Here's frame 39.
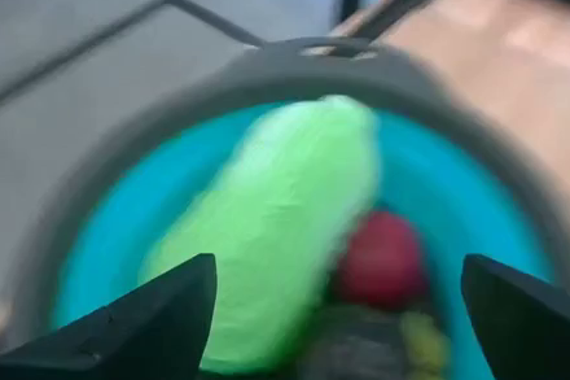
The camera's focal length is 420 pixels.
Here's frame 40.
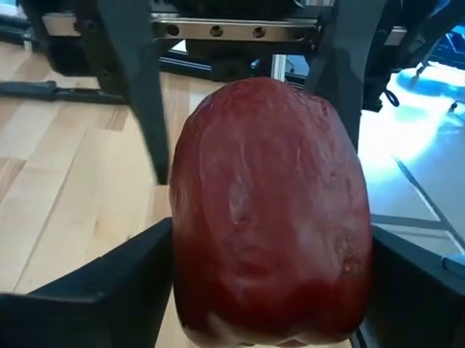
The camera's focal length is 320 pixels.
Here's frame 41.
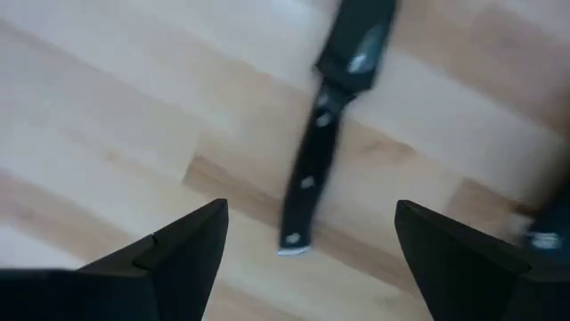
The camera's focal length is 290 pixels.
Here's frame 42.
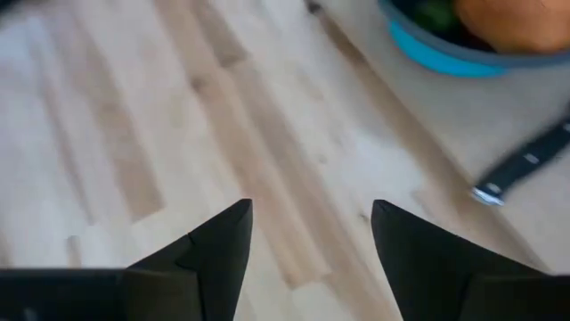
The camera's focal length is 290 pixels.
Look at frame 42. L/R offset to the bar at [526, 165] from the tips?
right by 7.4 inches
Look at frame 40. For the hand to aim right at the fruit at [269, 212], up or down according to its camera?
up
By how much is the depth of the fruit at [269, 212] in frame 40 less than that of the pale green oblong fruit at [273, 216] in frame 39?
2.8 inches
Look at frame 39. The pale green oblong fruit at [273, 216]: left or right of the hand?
left
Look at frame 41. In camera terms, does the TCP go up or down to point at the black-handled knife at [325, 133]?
up
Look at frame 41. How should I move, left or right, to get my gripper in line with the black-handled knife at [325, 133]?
right
